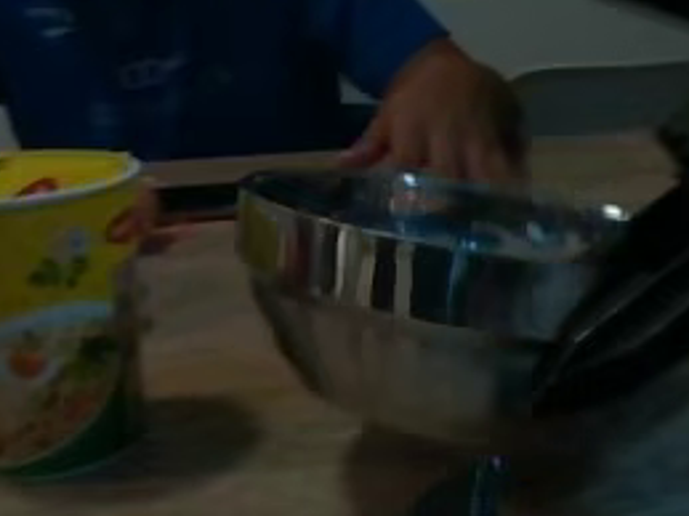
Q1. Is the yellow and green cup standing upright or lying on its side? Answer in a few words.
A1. Standing upright.

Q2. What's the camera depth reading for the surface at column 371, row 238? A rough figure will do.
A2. roughly 27 centimetres

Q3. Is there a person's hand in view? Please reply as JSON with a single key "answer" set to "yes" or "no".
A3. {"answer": "yes"}

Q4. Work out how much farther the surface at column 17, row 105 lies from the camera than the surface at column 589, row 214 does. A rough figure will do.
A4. roughly 59 centimetres

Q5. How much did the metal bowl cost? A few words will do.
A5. Can't tell from the photo.

